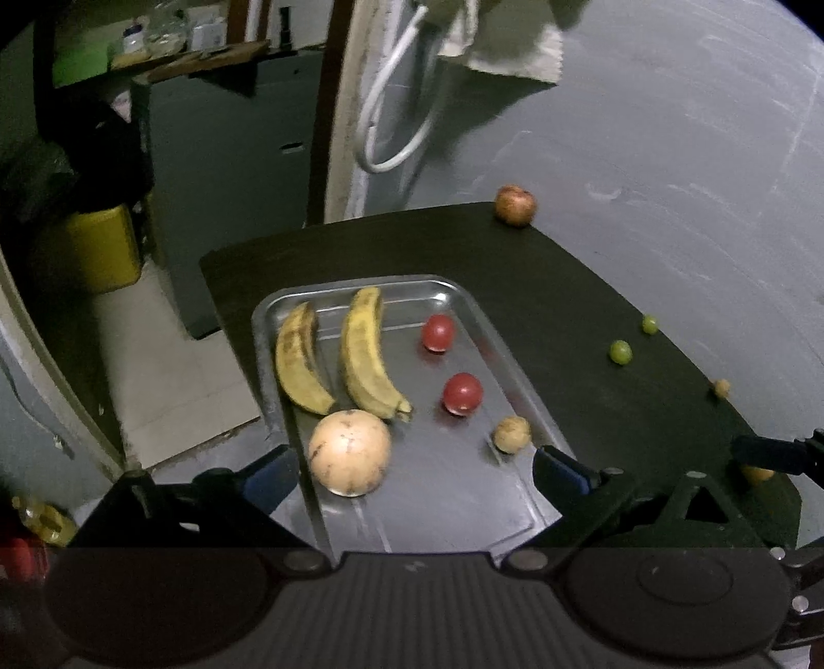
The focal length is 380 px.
**Question:** Can I get the width of the round tan fruit at (350, 453)? Reply in plain English.
**Answer:** Width-wise, the round tan fruit at (350, 453) comes in at 0.047 m.

**Question:** What is the distance between the grey cabinet at (232, 196) and the round tan fruit at (350, 453), measured point to point? Reply in plain English.
**Answer:** Measured point to point, the grey cabinet and the round tan fruit at (350, 453) are 0.990 m apart.

**Question:** Work out whether the round tan fruit at (350, 453) or the steel tray is the more distant one. Reply in plain English.
**Answer:** Between the round tan fruit at (350, 453) and the steel tray, the one lying at greater depth is the steel tray.

**Question:** Which is at less depth: the small brown fruit at (511, 434) or the grey cabinet? Reply in plain English.
**Answer:** Comparing how far the small brown fruit at (511, 434) and the grey cabinet are from the camera, the nearer is the small brown fruit.

